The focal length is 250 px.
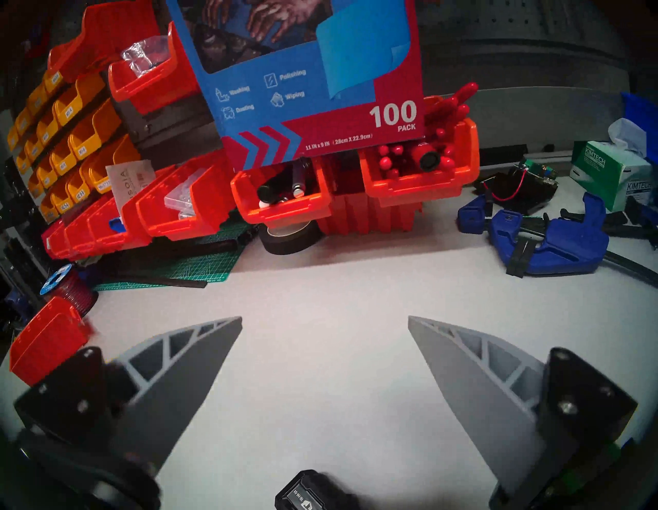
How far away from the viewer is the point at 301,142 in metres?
0.216

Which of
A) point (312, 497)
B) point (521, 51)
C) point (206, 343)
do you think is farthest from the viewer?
point (521, 51)

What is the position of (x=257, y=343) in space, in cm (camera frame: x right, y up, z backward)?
(-7.4, -10.0, -27.2)

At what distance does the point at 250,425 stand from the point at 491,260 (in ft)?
0.996

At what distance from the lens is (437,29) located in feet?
0.888

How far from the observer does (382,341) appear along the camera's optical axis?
23.5 centimetres

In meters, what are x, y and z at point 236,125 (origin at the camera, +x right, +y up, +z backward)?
(-0.078, 0.113, -0.211)

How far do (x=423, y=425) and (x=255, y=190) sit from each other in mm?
279

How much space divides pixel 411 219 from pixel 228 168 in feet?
0.896

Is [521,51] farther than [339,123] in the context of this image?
Yes

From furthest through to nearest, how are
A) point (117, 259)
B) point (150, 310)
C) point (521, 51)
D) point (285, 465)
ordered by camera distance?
1. point (117, 259)
2. point (150, 310)
3. point (521, 51)
4. point (285, 465)

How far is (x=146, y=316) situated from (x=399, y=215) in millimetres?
412

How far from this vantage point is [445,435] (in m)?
0.160

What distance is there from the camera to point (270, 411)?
20.8 cm

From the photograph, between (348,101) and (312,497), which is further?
(348,101)

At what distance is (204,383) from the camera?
0.269 ft

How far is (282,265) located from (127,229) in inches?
8.97

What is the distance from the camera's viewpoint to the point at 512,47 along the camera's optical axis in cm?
26.0

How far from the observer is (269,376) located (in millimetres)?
237

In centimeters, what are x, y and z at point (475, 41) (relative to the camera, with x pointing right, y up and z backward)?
(20.1, 28.2, -26.9)

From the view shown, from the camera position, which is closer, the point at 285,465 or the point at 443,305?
the point at 285,465

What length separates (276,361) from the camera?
0.248m

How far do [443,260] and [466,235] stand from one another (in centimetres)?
5.8
